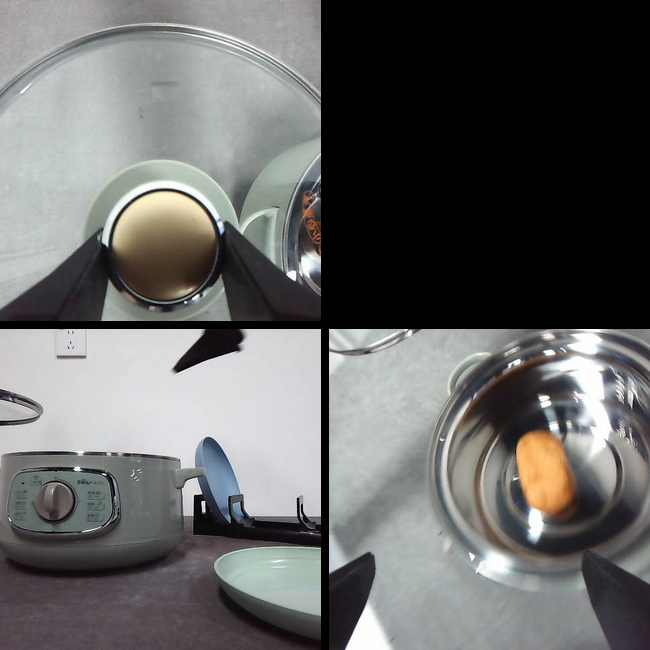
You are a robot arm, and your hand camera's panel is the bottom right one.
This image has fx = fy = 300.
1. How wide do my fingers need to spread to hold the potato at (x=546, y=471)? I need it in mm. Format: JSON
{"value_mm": 51}
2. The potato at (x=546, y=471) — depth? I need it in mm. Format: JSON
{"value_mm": 296}
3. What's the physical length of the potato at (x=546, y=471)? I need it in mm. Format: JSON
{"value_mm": 93}
